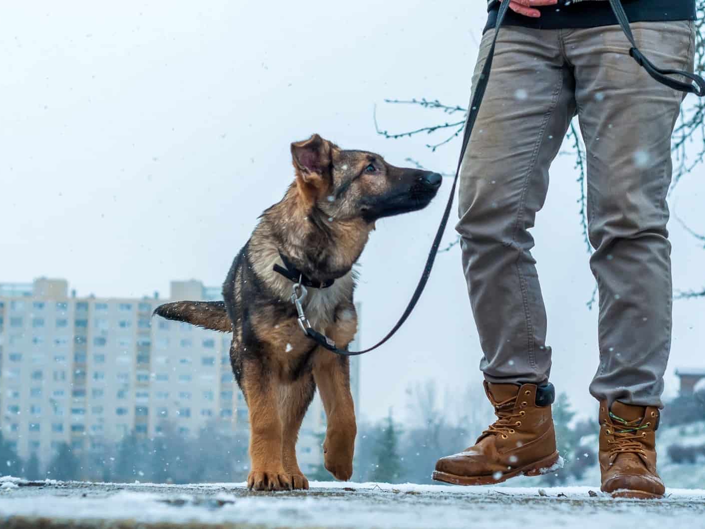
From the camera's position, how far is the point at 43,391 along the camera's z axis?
70.8 meters

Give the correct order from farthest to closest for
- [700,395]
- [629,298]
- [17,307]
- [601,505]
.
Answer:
[17,307], [700,395], [629,298], [601,505]

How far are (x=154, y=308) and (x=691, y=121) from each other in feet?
14.6

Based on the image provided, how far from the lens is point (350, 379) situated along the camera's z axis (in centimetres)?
355

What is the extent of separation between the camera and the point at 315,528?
148cm

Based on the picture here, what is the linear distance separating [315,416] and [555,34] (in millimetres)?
50869

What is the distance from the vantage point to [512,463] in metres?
3.27

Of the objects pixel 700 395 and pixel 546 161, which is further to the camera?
pixel 700 395

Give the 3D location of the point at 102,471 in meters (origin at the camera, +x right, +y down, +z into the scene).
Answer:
(-15.71, 13.01, 55.42)

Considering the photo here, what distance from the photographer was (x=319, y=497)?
235 centimetres

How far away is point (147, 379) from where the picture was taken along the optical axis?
233ft

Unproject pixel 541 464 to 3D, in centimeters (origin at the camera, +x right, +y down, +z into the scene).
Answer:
(72, 76, 337)

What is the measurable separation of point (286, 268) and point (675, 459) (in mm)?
30254

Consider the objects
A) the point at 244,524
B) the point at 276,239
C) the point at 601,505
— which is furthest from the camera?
the point at 276,239

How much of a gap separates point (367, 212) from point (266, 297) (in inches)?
26.0

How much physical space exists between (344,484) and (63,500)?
173 cm

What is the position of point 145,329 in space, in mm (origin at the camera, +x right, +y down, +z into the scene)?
(-15180, 4785, 64924)

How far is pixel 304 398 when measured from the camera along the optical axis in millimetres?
3812

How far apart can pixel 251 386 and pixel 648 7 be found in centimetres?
195

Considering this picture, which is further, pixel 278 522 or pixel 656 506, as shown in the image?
pixel 656 506

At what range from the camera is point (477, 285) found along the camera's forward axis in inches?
132

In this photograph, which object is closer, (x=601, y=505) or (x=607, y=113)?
(x=601, y=505)

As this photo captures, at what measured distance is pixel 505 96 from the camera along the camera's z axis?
327 cm
